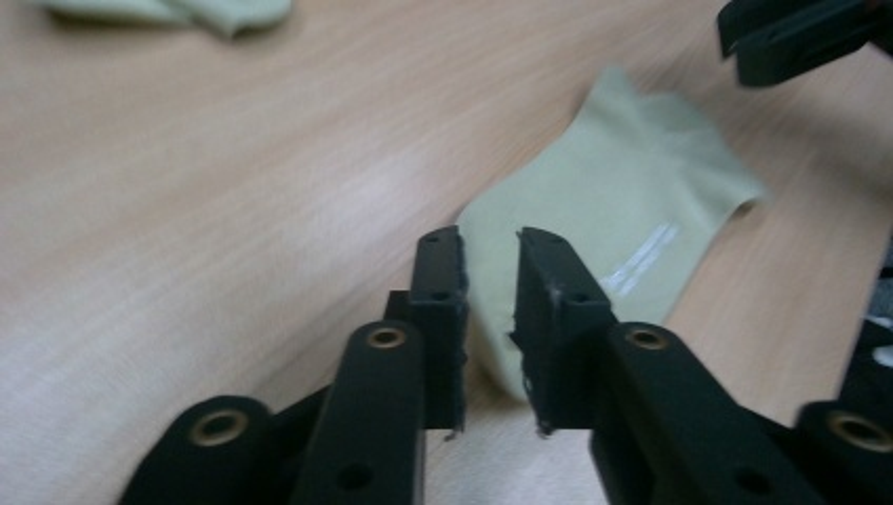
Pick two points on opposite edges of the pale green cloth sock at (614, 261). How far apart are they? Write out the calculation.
Physical size ≈ 7.8 cm
Edges: (524, 169), (666, 315)
Apparent size = sqrt((666 - 524)^2 + (315 - 169)^2) = 204 px
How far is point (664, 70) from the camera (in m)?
0.26
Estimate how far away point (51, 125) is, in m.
0.15
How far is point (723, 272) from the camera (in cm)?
18.8
